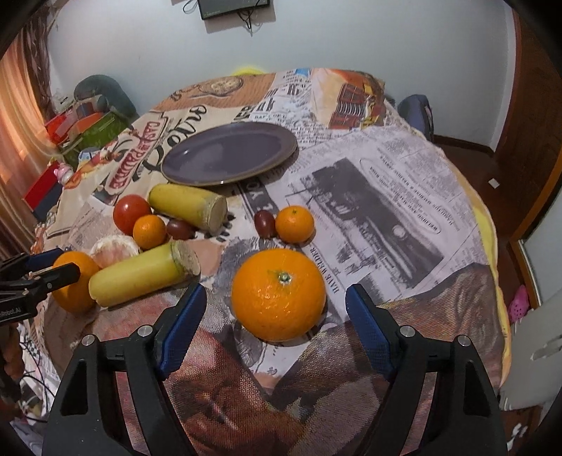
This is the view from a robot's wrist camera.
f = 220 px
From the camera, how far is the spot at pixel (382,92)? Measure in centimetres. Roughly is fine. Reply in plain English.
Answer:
Somewhere near 49 cm.
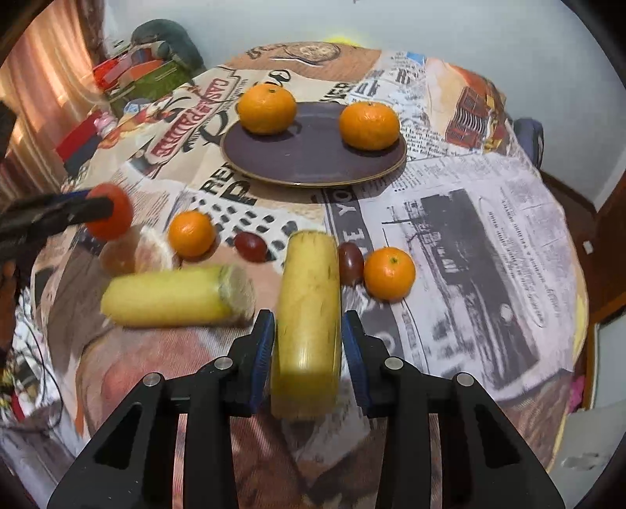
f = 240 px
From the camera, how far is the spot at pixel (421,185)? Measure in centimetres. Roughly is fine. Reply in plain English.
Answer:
Somewhere near 20 cm.
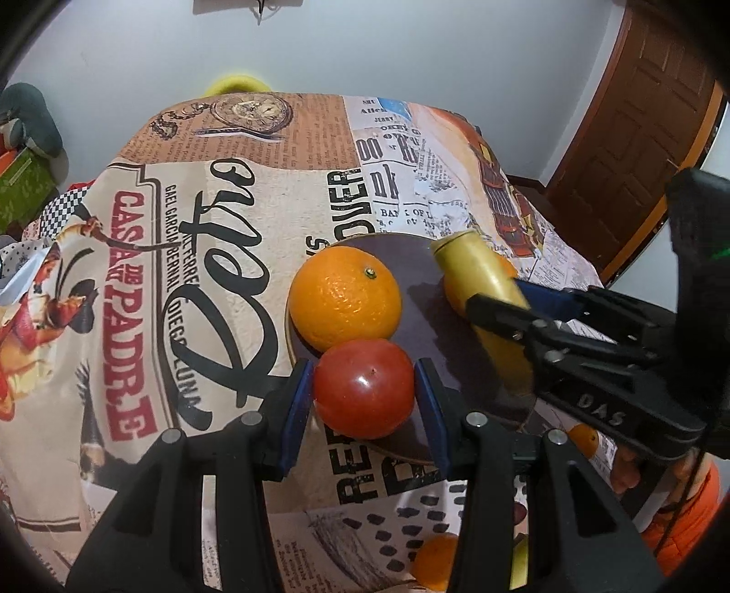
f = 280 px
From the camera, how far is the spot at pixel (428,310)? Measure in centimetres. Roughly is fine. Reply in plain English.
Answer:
Somewhere near 21 cm.
